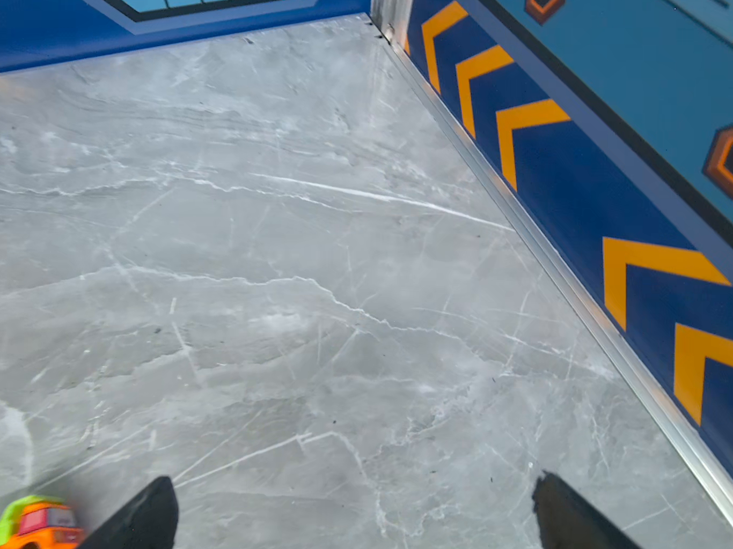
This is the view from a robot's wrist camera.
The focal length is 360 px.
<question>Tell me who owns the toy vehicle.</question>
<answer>Can't tell from the photo.</answer>
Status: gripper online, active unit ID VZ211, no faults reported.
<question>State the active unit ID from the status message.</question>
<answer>VZ211</answer>
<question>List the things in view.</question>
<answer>A grey marbled surface, blue panels with orange markings, a metal edge strip, a small orange and green toy vehicle, and two dark gripper tips.</answer>
<question>to get to the toy truck near <11, 535>, which way does the gripper go and how far on each axis
Answer in centimetres. Count right and down and forward as positive.</question>
<answer>-16.1, 8.6, 4.2</answer>
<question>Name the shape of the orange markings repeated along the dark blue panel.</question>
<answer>Chevrons, like angled arrows.</answer>
